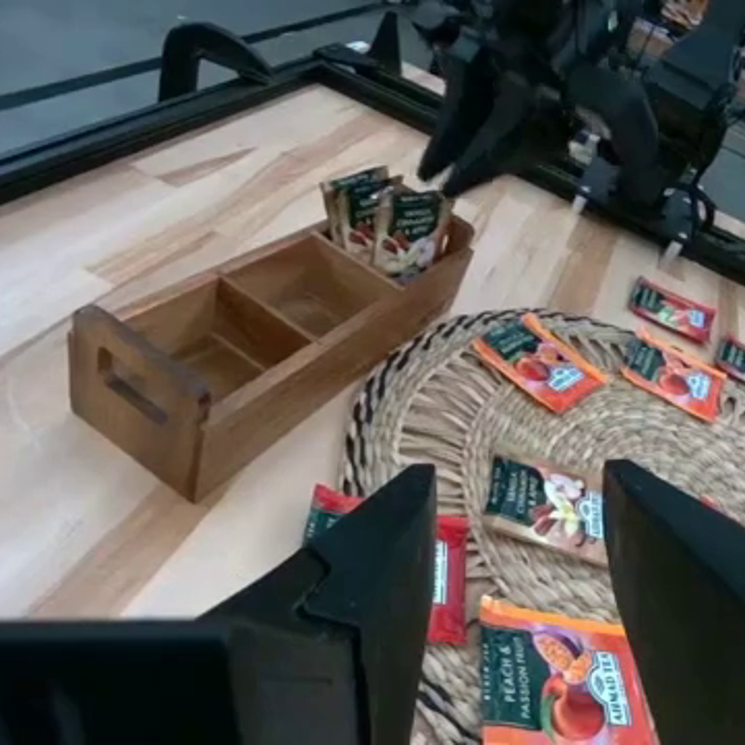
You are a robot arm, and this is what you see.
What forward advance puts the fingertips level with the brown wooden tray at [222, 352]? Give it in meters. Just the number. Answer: 0.231
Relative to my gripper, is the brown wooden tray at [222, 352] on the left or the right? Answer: left
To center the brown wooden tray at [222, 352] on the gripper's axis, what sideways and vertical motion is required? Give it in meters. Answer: left: 0.135, then down: 0.050
